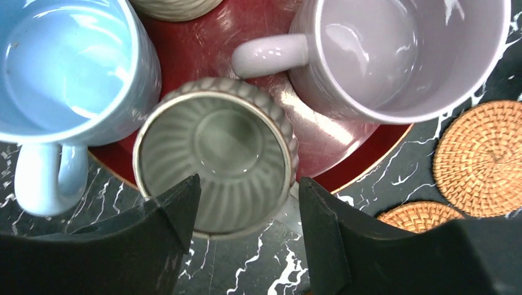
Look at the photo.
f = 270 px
From the camera's view, if a tape measure were pulled out from the cup at (385, 59) to reach the gripper, which way would it extend, left or right?
Left
Suppose the cup at (385, 59) and a cup placed at the exact middle of the image trade positions. Which way does the cup travel, right or left?
Right
